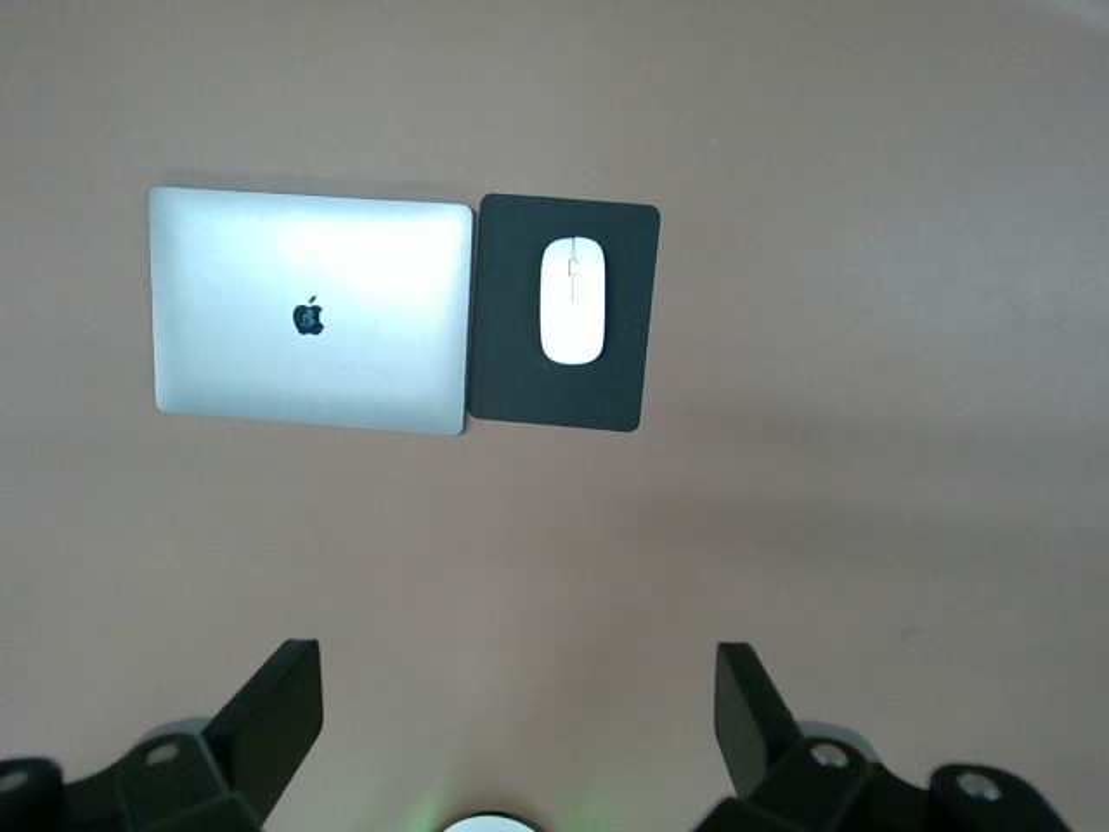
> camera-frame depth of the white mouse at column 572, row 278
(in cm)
60.4 centimeters
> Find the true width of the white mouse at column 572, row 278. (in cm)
5.8 centimeters
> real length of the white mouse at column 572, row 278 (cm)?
11.4 centimeters
